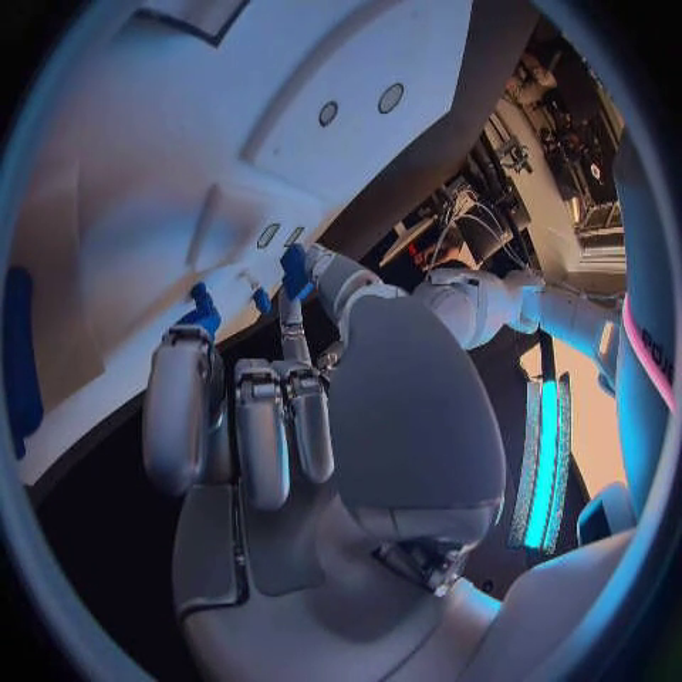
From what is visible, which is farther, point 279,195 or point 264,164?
point 279,195

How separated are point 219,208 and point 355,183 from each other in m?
0.139

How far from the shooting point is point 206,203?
0.253 ft

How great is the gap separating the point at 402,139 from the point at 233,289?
0.208 metres

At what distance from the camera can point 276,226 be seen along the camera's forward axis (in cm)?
13.6

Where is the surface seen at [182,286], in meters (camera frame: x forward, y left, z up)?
(0.110, 0.111, 0.032)

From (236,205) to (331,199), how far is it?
0.103 m

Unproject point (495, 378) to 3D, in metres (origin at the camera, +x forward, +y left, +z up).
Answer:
(2.079, -2.208, -0.422)

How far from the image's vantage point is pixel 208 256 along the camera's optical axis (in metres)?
0.103

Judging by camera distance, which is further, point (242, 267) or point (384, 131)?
point (242, 267)

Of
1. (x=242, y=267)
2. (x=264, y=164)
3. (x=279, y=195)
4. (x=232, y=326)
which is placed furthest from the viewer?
(x=232, y=326)

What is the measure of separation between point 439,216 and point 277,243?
146.6cm

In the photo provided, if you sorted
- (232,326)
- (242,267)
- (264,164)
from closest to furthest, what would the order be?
(264,164)
(242,267)
(232,326)

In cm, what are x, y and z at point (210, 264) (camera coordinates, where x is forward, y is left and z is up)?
(11.1, 8.5, 4.2)

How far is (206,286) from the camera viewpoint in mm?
137

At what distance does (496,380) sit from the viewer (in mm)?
2060

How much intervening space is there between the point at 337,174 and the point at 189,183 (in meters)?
0.110

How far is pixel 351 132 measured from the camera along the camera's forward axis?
96mm

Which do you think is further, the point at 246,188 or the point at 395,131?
the point at 395,131

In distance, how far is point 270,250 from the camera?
0.524 ft

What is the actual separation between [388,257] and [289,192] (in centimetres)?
168.5

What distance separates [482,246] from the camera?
3.370 feet

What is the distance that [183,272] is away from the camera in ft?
0.332
